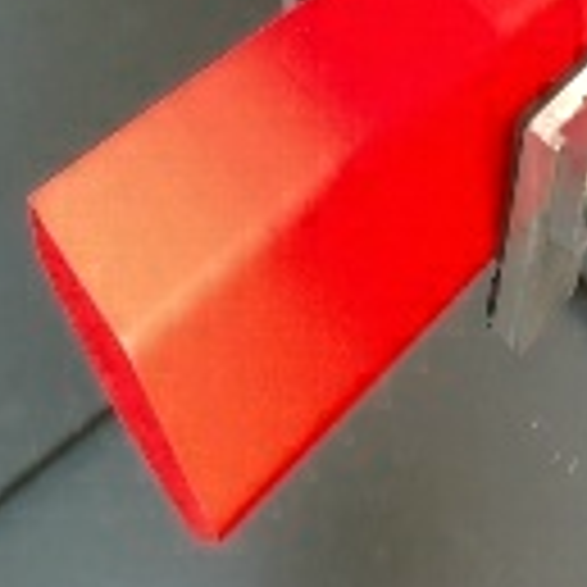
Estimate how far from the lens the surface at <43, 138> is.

27.3 cm

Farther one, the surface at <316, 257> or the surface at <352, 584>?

the surface at <352, 584>

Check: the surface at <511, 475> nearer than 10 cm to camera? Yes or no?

no

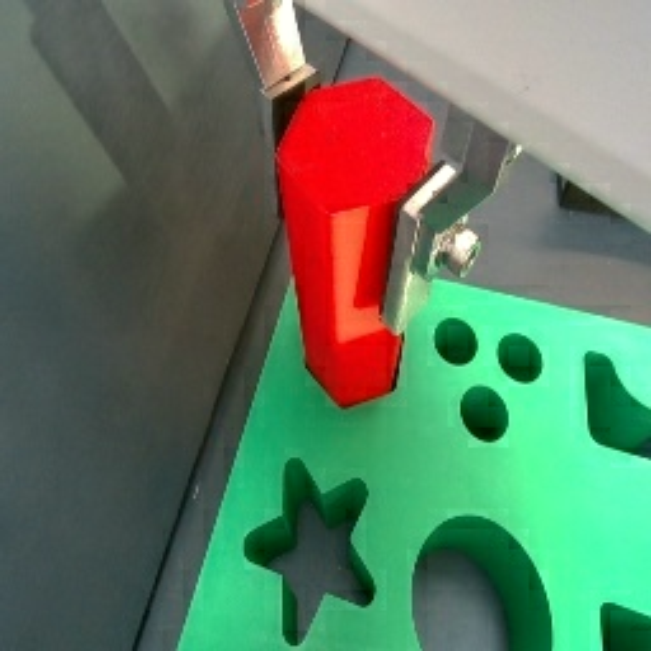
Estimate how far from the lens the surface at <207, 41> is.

29.0 cm

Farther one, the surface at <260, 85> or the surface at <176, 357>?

the surface at <176, 357>

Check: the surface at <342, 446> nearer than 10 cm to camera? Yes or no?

no

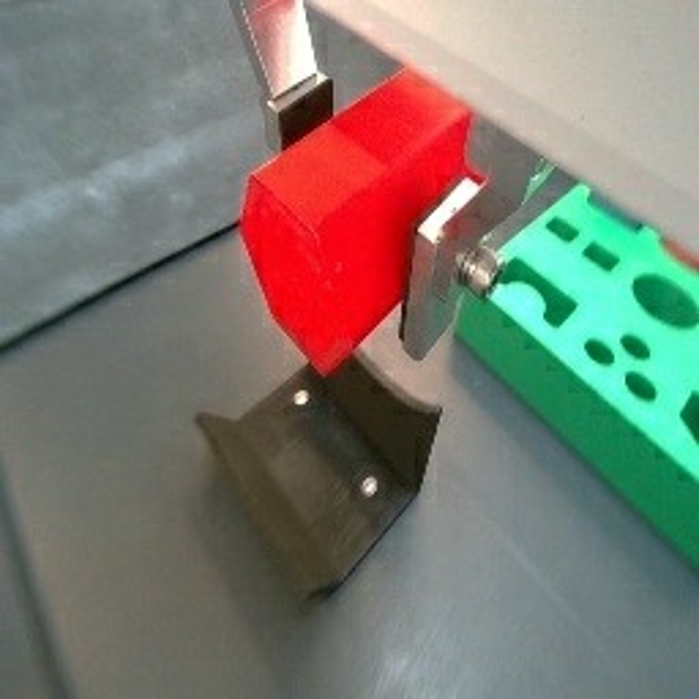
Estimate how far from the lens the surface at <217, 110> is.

45.1 cm

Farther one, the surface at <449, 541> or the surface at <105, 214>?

the surface at <105, 214>

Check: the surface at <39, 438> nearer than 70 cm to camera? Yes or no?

yes

